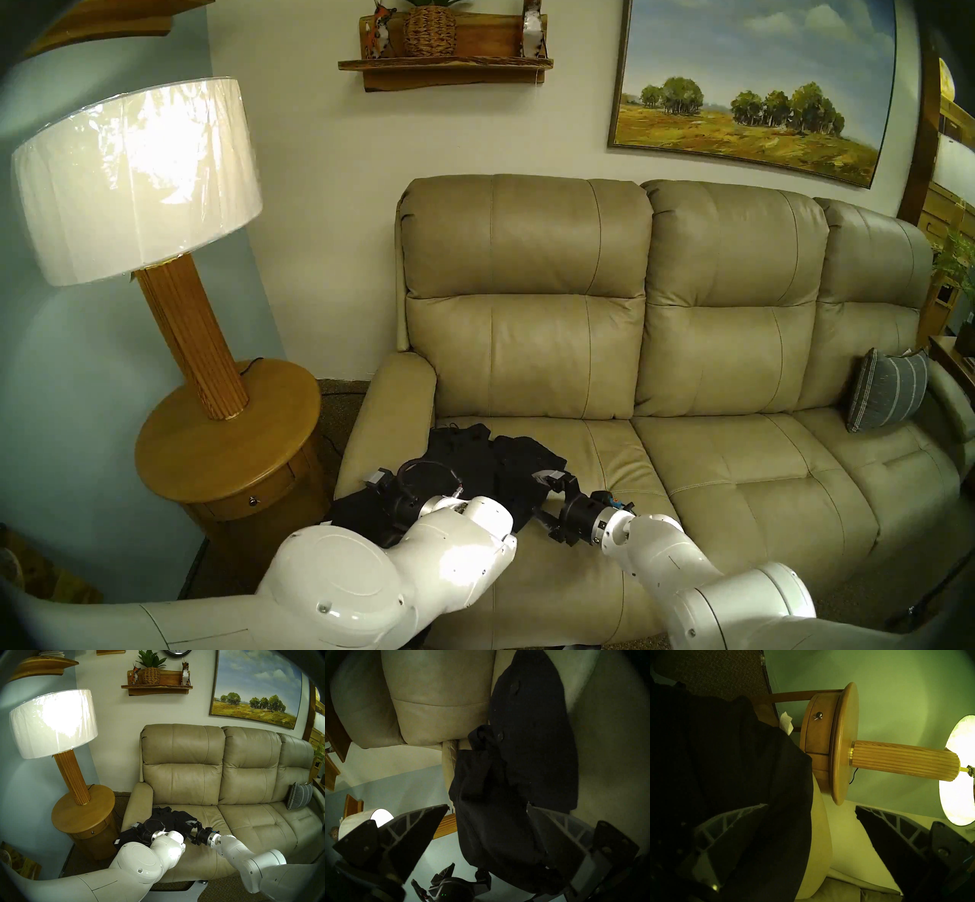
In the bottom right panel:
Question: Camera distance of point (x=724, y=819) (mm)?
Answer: I'd say 75mm.

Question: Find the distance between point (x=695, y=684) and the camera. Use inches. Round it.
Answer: That's 17in.

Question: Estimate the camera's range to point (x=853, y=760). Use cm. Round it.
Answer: 54cm.

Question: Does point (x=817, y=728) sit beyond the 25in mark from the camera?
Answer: nope

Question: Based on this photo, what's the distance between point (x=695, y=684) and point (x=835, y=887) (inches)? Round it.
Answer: roughly 39in

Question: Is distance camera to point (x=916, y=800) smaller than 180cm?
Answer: yep

